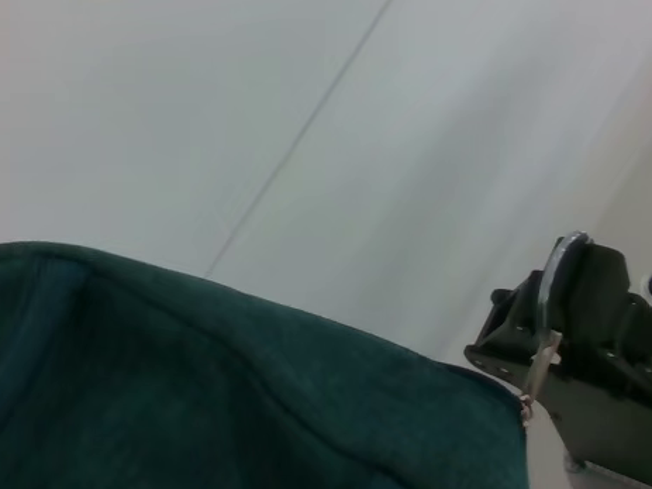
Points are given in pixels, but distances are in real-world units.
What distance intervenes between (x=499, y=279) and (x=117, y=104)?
0.904 metres

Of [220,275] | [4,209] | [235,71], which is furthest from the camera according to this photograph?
[220,275]

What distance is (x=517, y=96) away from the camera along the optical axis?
103.2cm

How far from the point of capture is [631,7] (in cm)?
118.0

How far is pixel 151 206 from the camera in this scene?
60.9cm

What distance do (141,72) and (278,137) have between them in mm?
175

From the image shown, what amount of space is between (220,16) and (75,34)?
11.7 centimetres

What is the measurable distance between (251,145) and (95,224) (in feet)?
0.493

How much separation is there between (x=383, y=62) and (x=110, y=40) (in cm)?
31.4

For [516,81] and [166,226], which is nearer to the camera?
[166,226]

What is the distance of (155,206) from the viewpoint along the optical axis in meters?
0.613

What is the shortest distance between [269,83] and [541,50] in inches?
19.08

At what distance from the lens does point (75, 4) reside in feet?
1.554

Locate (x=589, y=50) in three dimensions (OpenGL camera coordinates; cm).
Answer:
(34.1, 25.4, -114.1)

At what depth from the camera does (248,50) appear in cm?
60.8

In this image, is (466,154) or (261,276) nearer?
(261,276)

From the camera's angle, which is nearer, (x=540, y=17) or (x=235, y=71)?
(x=235, y=71)

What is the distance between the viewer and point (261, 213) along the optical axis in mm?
727

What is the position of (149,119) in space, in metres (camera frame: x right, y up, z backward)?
(-0.118, 0.084, -0.566)

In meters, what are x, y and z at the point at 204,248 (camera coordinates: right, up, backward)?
(-0.098, -0.004, -0.687)

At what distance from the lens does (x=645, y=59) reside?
1.356 metres

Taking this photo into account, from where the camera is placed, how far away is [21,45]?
18.10 inches

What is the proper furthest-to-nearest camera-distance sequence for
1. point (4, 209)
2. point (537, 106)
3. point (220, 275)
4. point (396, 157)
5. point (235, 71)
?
point (537, 106) → point (396, 157) → point (220, 275) → point (235, 71) → point (4, 209)
